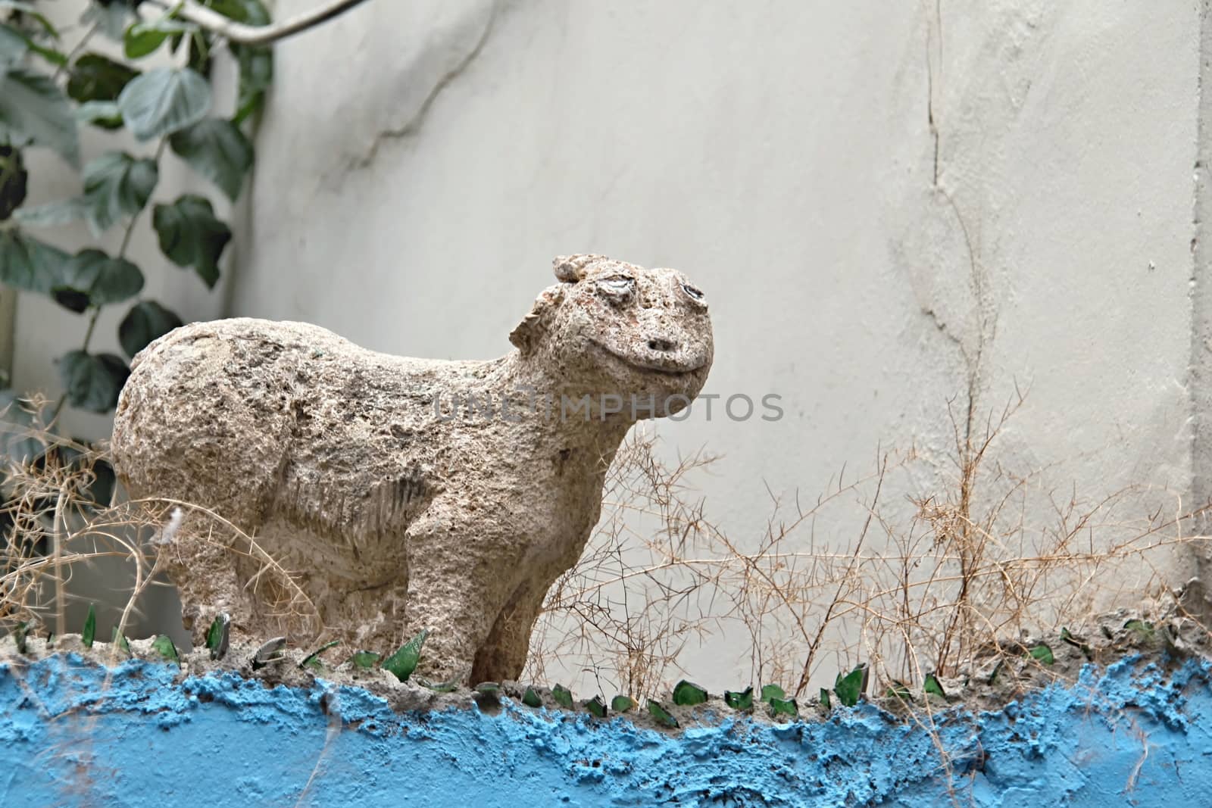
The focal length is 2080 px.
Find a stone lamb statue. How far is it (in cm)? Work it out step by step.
Position in the image: (407, 460)
Endpoints: (131, 493), (694, 396)
Apparent size = sqrt((694 - 131)^2 + (493 - 396)^2) = 571 px
Physical size ≈ 57.0 cm
Distance = focal length * physical size / apparent size = 2080 * 57.0 / 571 = 207.6 cm
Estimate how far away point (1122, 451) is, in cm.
239.9
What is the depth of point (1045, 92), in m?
2.601
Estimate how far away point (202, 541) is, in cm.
206.0
